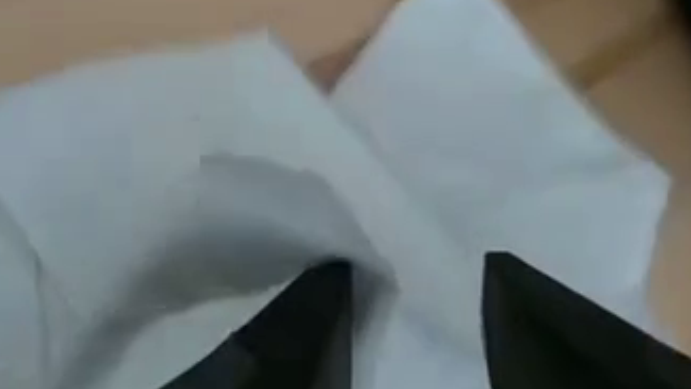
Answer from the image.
- How much further from the lens than the cloth at pixel <147, 230> is the surface at <419, 147>? Answer in mm.
- around 53 millimeters
- How much further from the lens than the surface at <141, 11> is the surface at <679, 330>? Answer in mm.
- around 92 millimeters
- How much further from the lens than the surface at <222, 302> is the surface at <330, 60>? Answer in mm.
- around 34 millimeters
- How much further from the lens than the surface at <107, 387> is the surface at <598, 109>? Answer in mm.
- around 121 millimeters
